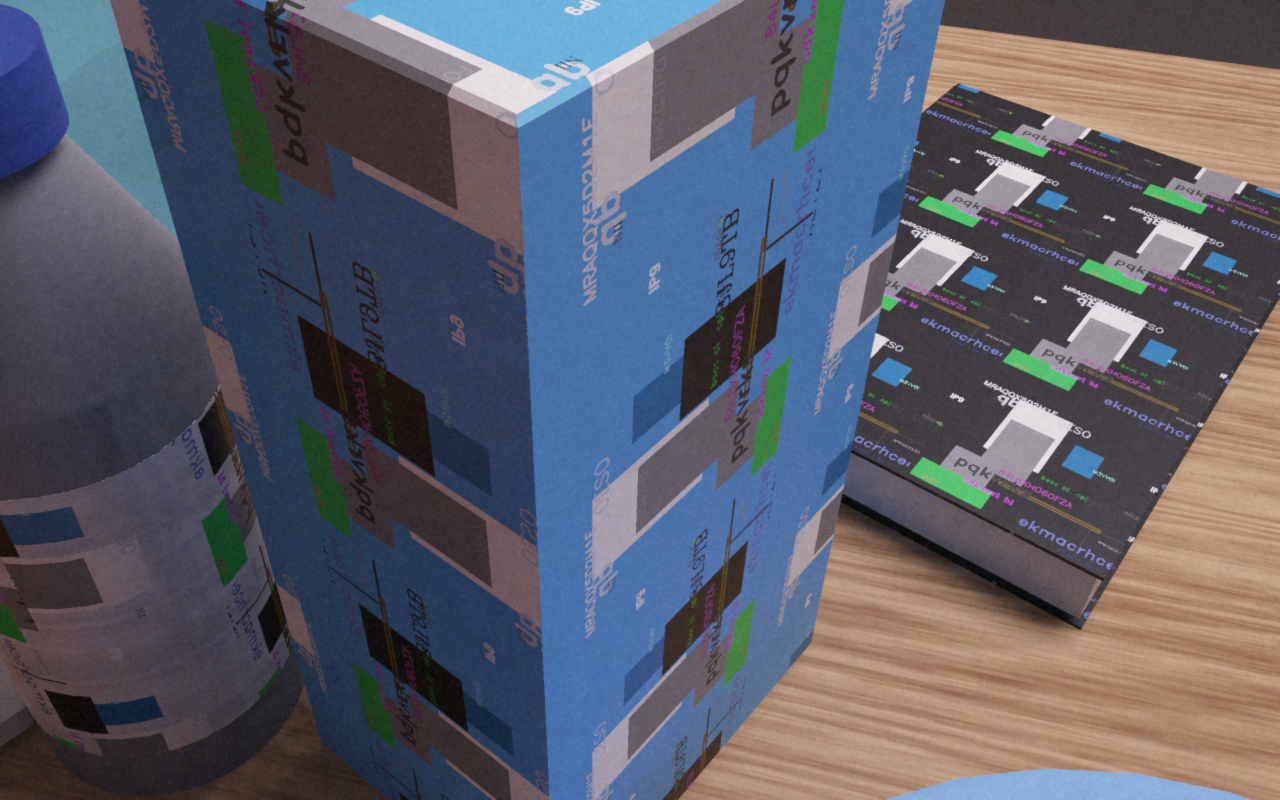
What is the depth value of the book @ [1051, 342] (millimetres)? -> 323mm
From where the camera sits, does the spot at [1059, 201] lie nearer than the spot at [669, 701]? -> Nope
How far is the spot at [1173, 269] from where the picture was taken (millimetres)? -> 349mm
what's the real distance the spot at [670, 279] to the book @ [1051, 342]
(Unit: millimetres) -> 212mm
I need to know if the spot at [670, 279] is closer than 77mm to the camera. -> Nope
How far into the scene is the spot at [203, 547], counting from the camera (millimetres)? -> 207mm
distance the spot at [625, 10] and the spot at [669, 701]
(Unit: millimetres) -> 128mm
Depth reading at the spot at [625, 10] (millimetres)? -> 122mm
